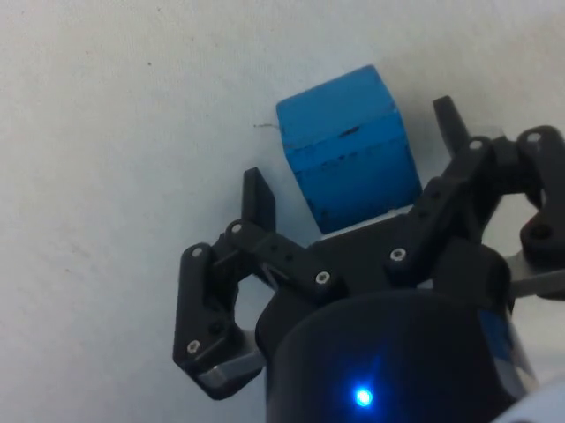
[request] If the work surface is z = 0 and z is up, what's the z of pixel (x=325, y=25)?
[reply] Approximately 0.0 centimetres
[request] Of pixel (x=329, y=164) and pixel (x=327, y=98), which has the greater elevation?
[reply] Pixel (x=329, y=164)
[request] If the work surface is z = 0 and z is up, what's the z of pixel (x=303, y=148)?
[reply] Approximately 5.0 centimetres
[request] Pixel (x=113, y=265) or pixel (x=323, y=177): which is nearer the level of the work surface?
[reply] Pixel (x=113, y=265)
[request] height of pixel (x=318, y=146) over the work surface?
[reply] Approximately 5.0 centimetres
